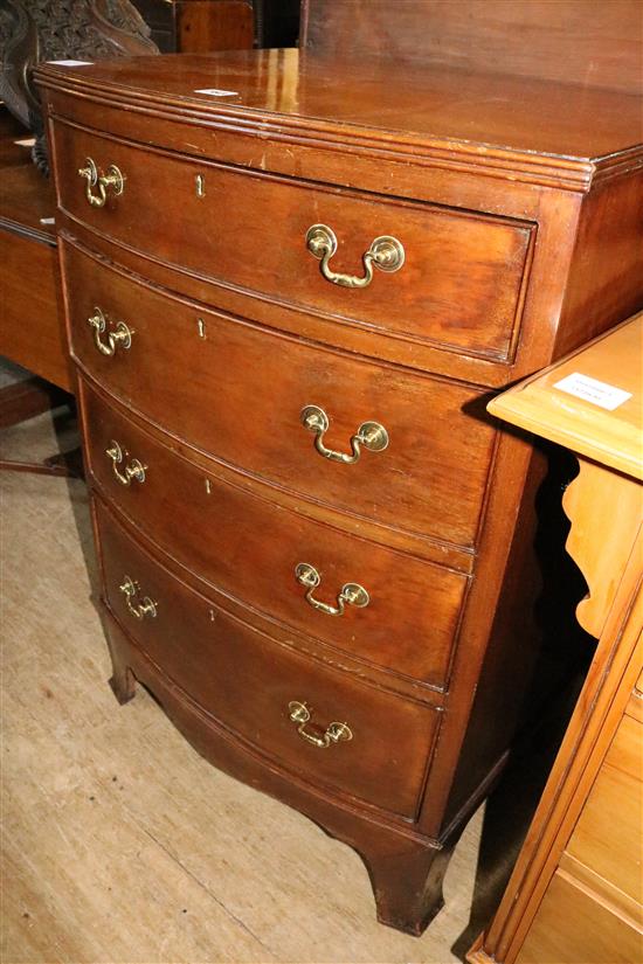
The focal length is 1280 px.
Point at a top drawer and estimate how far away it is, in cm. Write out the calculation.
Position in the image: (278, 255)
Endpoints: (57, 174), (520, 300)
Apparent size = sqrt((520 - 57)**2 + (300 - 174)**2) = 480 px
Physical size ~ 49.3 cm
Depth = focal length * physical size / apparent size = 1280 * 49.3 / 480 = 131.5 cm
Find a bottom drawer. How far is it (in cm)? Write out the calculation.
Position in the image: (269, 684)
Endpoints: (103, 569), (421, 789)
Apparent size = sqrt((421 - 103)**2 + (789 - 569)**2) = 387 px
Physical size ~ 51.3 cm
Depth = focal length * physical size / apparent size = 1280 * 51.3 / 387 = 169.7 cm
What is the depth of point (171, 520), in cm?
168.7
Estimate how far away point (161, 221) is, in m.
1.445
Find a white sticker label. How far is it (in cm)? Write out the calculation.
Position in the image: (593, 390)
Endpoints: (555, 382), (627, 400)
Apparent size = sqrt((627 - 555)**2 + (400 - 382)**2) = 74 px
Physical size ~ 6.7 cm
Depth = focal length * physical size / apparent size = 1280 * 6.7 / 74 = 115.9 cm
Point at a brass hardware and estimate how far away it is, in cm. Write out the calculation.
Position in the image: (371, 257)
Endpoints: (306, 247), (402, 263)
Apparent size = sqrt((402 - 306)**2 + (263 - 247)**2) = 97 px
Physical size ~ 9.6 cm
Depth = focal length * physical size / apparent size = 1280 * 9.6 / 97 = 126.7 cm
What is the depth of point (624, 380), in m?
1.191
